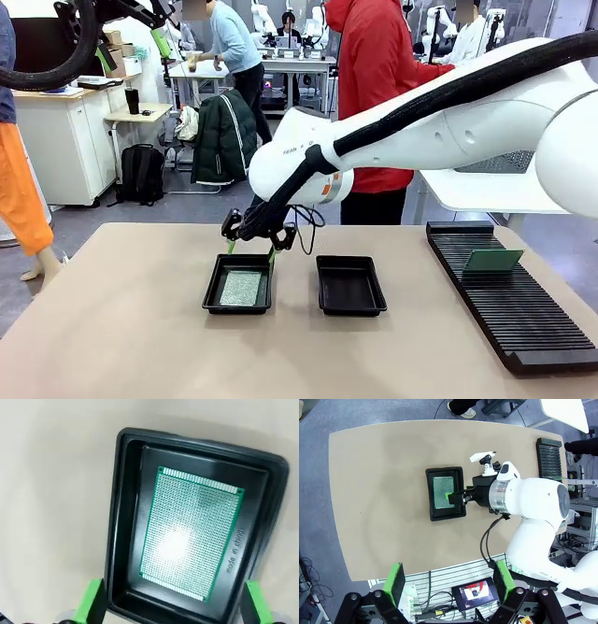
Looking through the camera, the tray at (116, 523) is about 231mm away.
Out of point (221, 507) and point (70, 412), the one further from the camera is point (70, 412).
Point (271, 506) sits 169mm from the camera.
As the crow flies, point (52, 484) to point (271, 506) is 247mm.
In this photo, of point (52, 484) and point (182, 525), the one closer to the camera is point (182, 525).
